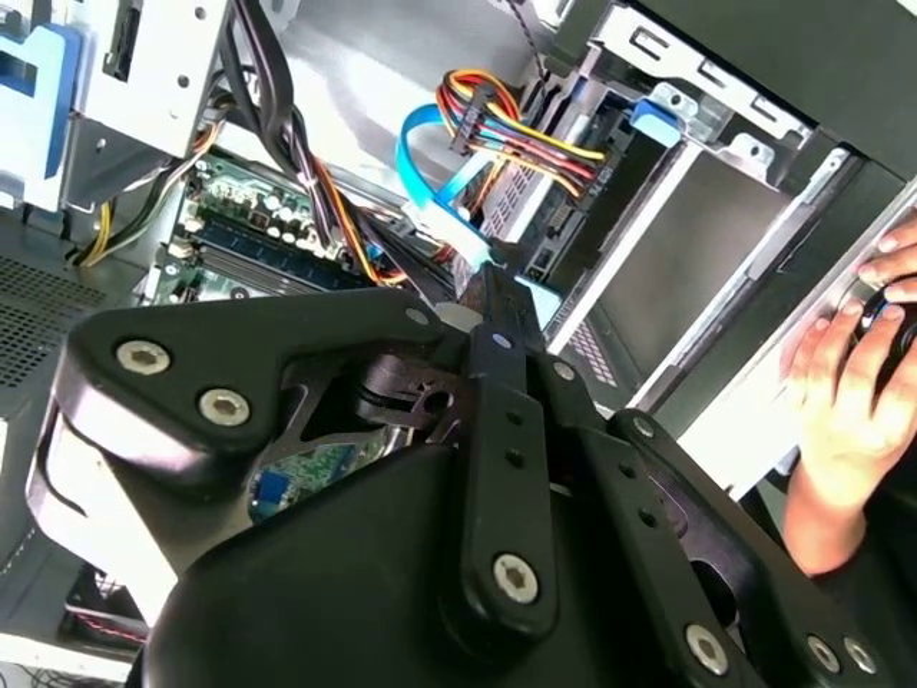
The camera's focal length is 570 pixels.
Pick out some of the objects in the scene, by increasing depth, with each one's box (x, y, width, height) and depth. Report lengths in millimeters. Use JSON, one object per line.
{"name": "multicolored wire bundle", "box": [436, 69, 169, 129], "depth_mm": 194}
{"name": "black cable bundle", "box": [213, 0, 192, 285], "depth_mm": 240}
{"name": "multicolored wire bundle", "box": [314, 158, 93, 129], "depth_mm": 294}
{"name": "multicolored wire bundle", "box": [72, 110, 153, 158], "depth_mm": 335}
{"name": "green circuit board", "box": [182, 156, 162, 105], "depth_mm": 340}
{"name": "green circuit board", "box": [152, 261, 119, 44], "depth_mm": 363}
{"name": "green circuit board", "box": [249, 430, 138, 92], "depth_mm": 454}

